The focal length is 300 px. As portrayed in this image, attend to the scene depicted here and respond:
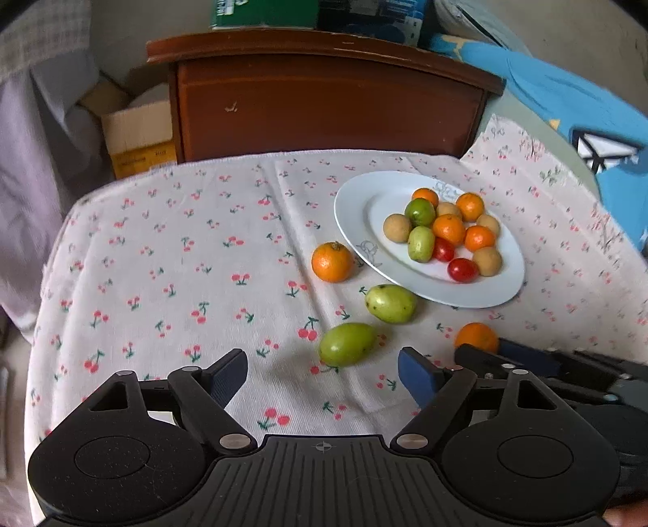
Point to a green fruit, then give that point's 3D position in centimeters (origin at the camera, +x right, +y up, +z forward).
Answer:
(346,344), at (1.3, -3.7, 17.3)

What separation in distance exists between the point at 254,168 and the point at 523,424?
1.154 ft

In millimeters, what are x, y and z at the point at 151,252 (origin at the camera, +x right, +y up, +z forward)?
(-150, 24, 231)

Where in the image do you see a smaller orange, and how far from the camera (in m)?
(332, 261), 0.221 m

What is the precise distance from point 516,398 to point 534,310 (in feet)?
0.731

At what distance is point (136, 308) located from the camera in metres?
0.191

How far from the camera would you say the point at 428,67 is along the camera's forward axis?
30.3cm

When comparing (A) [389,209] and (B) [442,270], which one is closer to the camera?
(B) [442,270]

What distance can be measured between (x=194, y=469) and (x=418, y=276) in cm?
21.8

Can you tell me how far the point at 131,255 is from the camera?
0.225 metres

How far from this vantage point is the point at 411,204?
0.277 metres

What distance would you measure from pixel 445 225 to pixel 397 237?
5.1cm

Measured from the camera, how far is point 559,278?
0.907 feet

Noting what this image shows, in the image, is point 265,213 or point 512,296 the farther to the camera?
point 265,213

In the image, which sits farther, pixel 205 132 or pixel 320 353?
pixel 205 132

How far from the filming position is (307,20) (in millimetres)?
234

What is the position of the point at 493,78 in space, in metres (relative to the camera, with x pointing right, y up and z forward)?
(0.255, 0.304, 0.327)

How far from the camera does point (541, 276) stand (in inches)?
10.82

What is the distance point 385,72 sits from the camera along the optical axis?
1.023ft
